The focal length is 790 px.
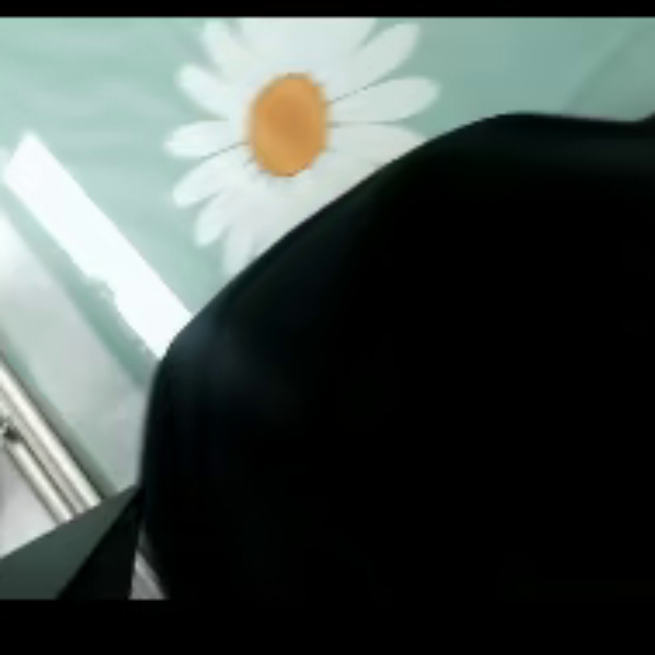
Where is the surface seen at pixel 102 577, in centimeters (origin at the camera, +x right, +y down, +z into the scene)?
(-4.6, 5.1, 16.0)

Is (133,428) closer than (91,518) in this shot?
No

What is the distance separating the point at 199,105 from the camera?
0.335 meters

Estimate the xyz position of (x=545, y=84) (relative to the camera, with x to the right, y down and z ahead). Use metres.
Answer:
(0.070, -0.078, 0.263)

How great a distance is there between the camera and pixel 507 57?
269 mm

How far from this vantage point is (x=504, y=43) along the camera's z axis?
0.269 m

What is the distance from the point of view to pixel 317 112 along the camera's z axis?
0.307m

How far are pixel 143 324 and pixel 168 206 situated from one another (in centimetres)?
5.6

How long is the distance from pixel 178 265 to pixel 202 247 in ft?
0.052

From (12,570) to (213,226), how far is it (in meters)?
0.219

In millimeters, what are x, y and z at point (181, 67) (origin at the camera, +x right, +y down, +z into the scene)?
(-62, -110, 337)

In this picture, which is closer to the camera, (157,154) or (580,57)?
(580,57)

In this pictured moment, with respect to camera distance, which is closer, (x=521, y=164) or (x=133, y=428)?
(x=521, y=164)

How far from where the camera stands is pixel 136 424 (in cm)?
37.6

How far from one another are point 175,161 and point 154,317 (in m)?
0.071

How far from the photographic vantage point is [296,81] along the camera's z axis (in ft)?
1.018

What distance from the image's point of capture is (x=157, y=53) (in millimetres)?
343

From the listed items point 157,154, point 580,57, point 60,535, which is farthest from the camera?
point 157,154

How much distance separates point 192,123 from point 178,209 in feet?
0.122

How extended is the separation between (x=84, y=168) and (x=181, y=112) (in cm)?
6.4

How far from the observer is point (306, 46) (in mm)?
306

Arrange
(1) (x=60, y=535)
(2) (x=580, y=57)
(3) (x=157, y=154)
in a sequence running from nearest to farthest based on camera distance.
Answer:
(1) (x=60, y=535), (2) (x=580, y=57), (3) (x=157, y=154)

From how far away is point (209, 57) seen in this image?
330 mm
